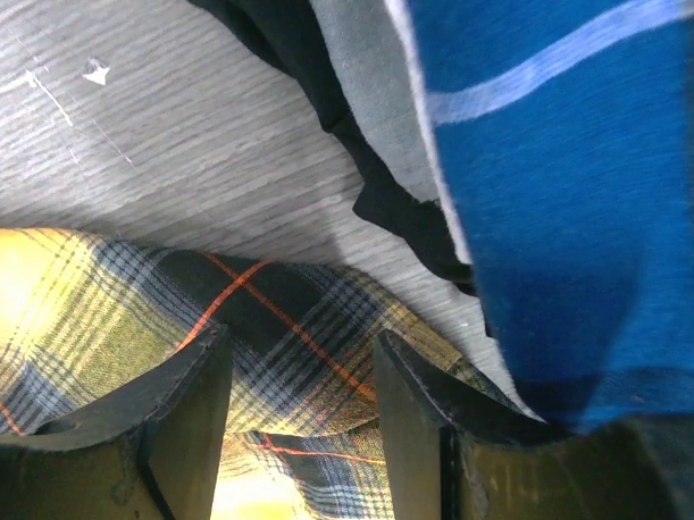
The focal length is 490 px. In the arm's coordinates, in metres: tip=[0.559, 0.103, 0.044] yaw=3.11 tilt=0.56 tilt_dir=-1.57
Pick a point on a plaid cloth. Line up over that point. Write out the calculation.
Plaid cloth: pixel (0, 323)
Spot straight below the gripper: (301, 329)
Offset right in the picture ≈ -0.100 m
Offset up in the picture ≈ 0.000 m
Picture right, in the arm's axes = (cos(yaw), sin(yaw)) = (cos(3.11), sin(3.11)) = (-1.000, 0.032)
Picture up, in the arm's axes = (-sin(yaw), cos(yaw)) = (-0.032, -1.000)
Move = offset right * picture right + offset up * picture up = -0.100 * (-1.000, 0.032) + 0.000 * (-0.032, -1.000) = (0.100, -0.003) m
Target = tip + move = (0.559, 0.103) + (0.100, -0.003) = (0.659, 0.100) m
Distance to move = sqrt(0.100^2 + (-0.003)^2) = 0.100 m
Lined up to begin with (within 0.02 m)? 0.100 >= 0.02, so no
